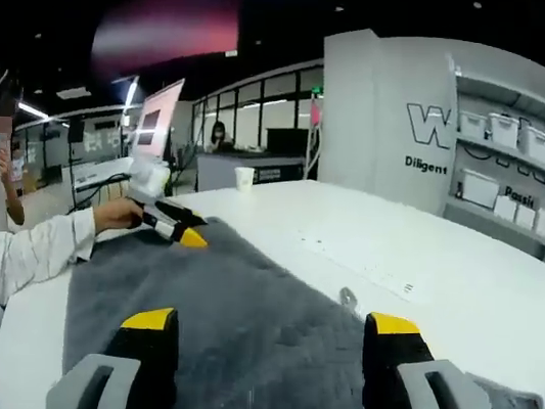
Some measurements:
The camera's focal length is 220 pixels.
Q1. In this photo, does the point at <378, 309> lie less than 10 centimetres from the point the shot was taken from?
A1. no

Q2. Estimate the true distance between the point at <206, 123> and the point at <436, 182>. Measure in centimetres. Say it as you would aloud.
A2. six hundred twenty-seven centimetres

Q3. Please determine whether the point at <206, 123> is closer to the camera than the point at <178, 283>.
A3. no

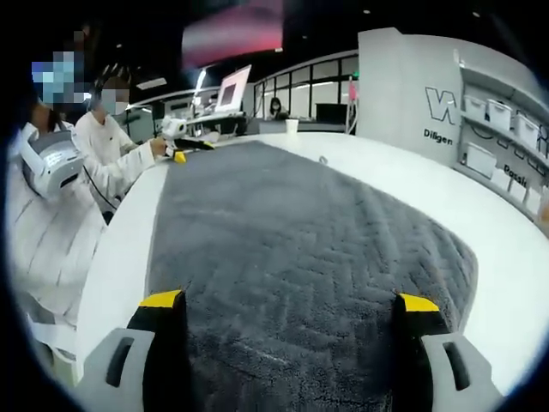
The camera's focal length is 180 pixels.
Q4. In this photo, does the point at <272, 277> lie less than 5.8 centimetres from the point the shot was taken from?
A4. no

Q5. Estimate the true distance between the point at <352, 105> and the point at <272, 277>. Measure in centimetres. Say it as you would aloud.
A5. two hundred ninety-nine centimetres

Q6. Please determine whether the point at <352, 105> is closer to the camera than the point at <254, 275>.
A6. no

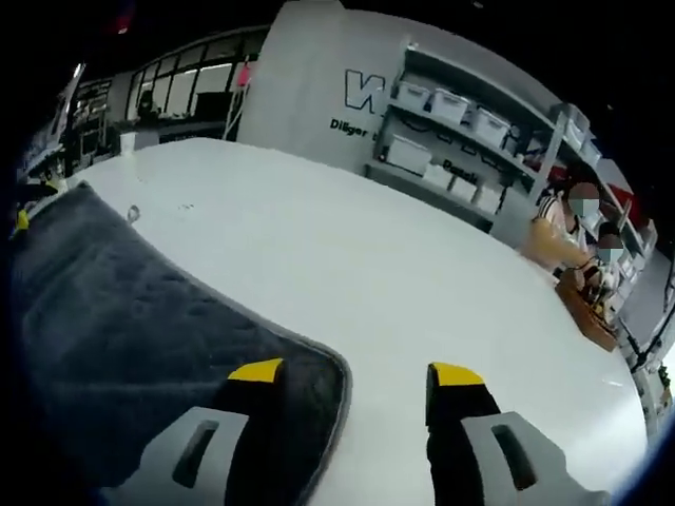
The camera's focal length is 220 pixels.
Q7. In this photo, does the point at <536, 324> lie less than 20 centimetres from the point the shot was taken from?
A7. no

Q8. Estimate the true distance between the point at <484, 374> and the point at <354, 78>. Measure in centimetres. Say it as you would aloud.
A8. two hundred sixty-nine centimetres

Q9. Please determine whether the point at <331, 182> is closer to the camera than the point at <506, 128>.
A9. yes

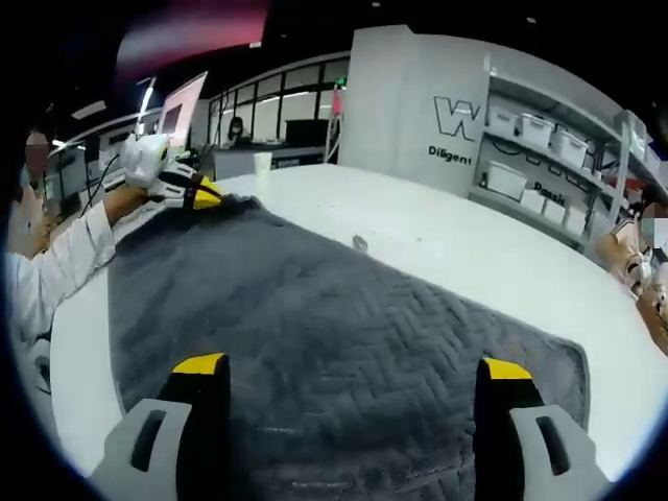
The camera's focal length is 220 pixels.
Q10. In this photo, does the point at <381, 138> lie less than 500 centimetres from the point the shot was taken from?
A10. yes

Q11. Estimate the true distance between the point at <245, 333> and the point at <199, 229>. Measure in centimetres. Say it as you would aloud.
A11. twenty-six centimetres

Q12. Please determine whether the point at <415, 394> is closer to the camera than the point at <199, 229>.
A12. yes

